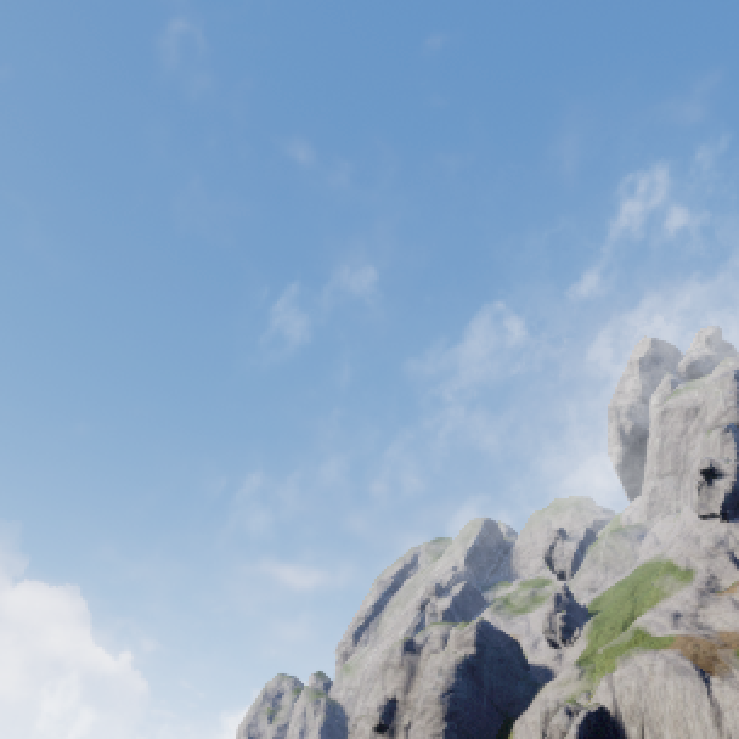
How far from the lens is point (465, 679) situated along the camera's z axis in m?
76.6

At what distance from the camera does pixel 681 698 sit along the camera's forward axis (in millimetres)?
57229

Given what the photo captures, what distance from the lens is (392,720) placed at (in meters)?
76.1

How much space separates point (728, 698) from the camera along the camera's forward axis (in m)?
55.2

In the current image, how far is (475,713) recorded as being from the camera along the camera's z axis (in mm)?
75508
